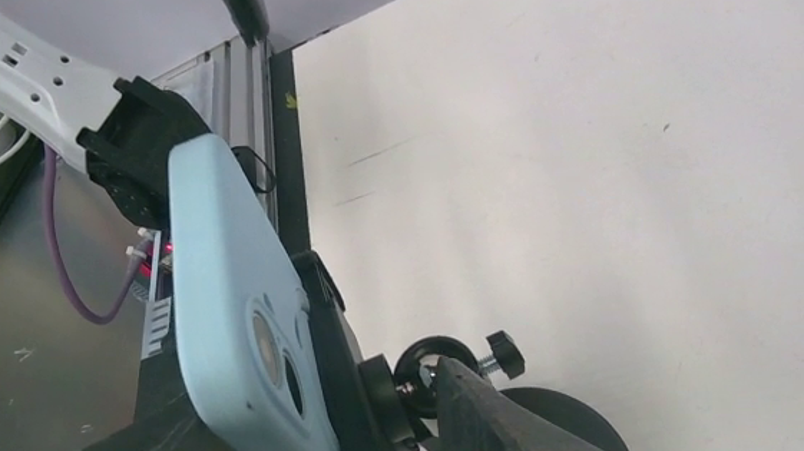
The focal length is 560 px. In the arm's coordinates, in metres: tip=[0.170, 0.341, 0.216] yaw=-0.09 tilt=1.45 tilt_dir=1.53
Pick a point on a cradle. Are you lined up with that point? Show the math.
Cradle: at (360, 428)
Where the gripper would land if lowered straight down: (341, 372)
Gap right in the picture: about -0.001 m
Gap up in the picture: about -0.011 m
Picture right, in the arm's axes = (cos(yaw), sin(yaw)) = (cos(-0.09), sin(-0.09)) = (0.996, -0.090)
Picture up, in the arm's axes = (-sin(yaw), cos(yaw)) = (0.090, 0.996)
Move = gap right * picture right + gap up * picture up = -0.001 * (0.996, -0.090) + (-0.011) * (0.090, 0.996) = (-0.002, -0.011) m
Target = tip + move = (0.170, 0.341) + (-0.002, -0.011) = (0.168, 0.330) m
Distance to move = sqrt((-0.002)^2 + (-0.011)^2) = 0.011 m
Lined up (within 0.02 m)? 0.011 < 0.02, so yes
